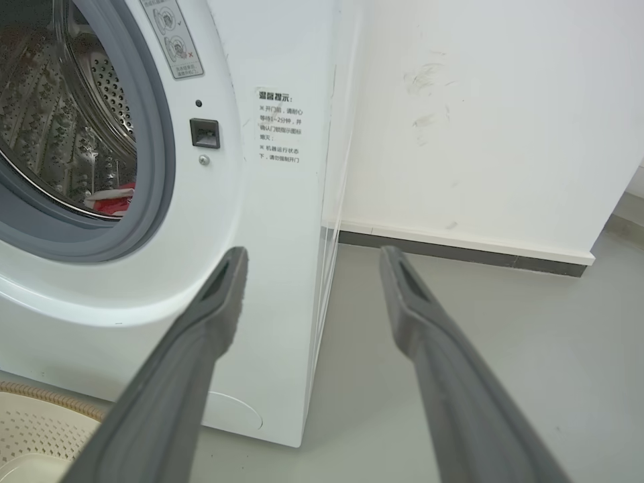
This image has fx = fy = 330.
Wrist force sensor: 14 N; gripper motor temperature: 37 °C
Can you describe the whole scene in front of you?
I see a white front-loading washing machine with its round opening uncovered and something red inside the metal drum. A pale perforated basket sits in the lower left corner. To the right there is a grey floor and a white wall with some scuff marks.
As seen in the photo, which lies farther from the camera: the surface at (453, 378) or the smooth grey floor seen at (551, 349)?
the smooth grey floor seen at (551, 349)
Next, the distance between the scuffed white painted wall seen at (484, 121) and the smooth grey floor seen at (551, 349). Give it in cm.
52 centimetres
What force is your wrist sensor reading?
14 N
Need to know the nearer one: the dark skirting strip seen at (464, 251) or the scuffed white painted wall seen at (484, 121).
the scuffed white painted wall
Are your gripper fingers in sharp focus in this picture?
No, my fingers look blurry while the things behind them are sharper.
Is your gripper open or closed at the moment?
It is open, with a clear gap between the two fingers.
